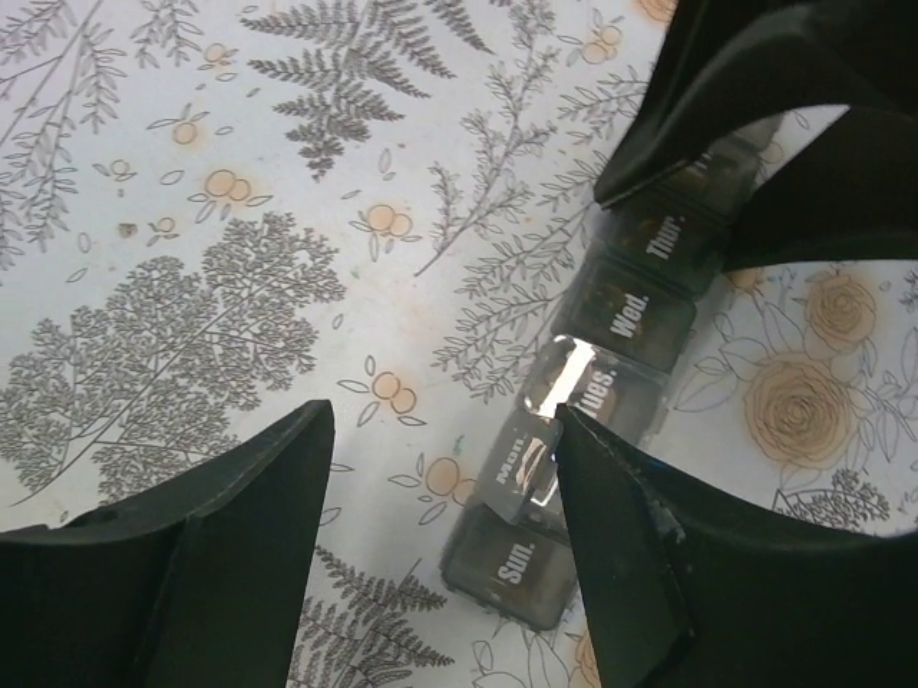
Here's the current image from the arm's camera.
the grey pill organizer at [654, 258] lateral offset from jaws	Right 6.7 centimetres.
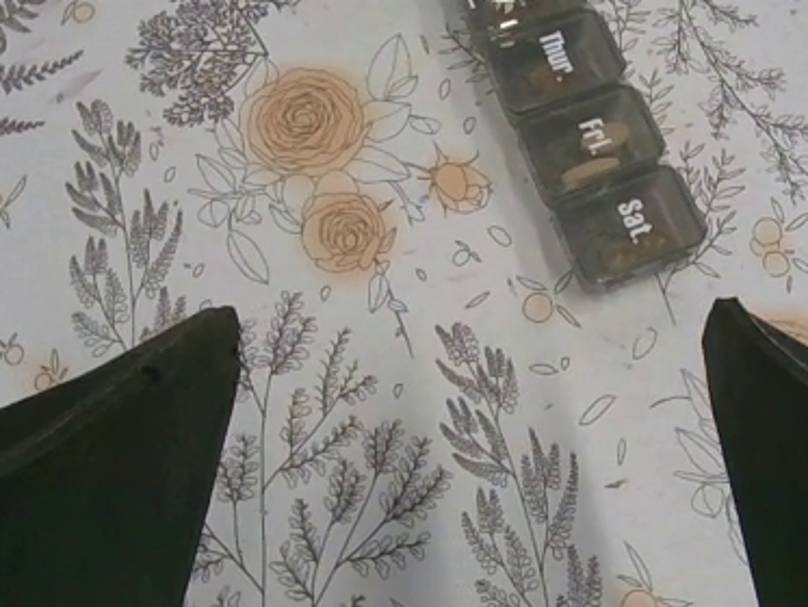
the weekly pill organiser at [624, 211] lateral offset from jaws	Right 4.3 centimetres.
